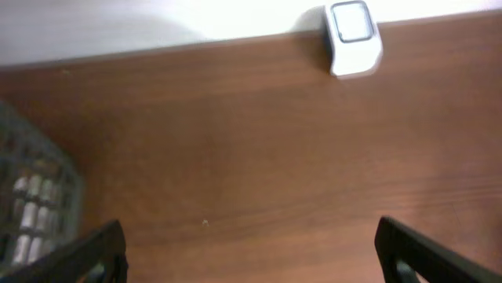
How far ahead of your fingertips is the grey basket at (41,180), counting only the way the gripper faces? 19.1 cm
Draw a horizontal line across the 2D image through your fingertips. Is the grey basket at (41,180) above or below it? Above
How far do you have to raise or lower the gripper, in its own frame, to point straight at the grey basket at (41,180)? Down: 11.0 cm
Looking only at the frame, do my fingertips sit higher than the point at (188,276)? Yes
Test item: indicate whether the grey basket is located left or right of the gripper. Left
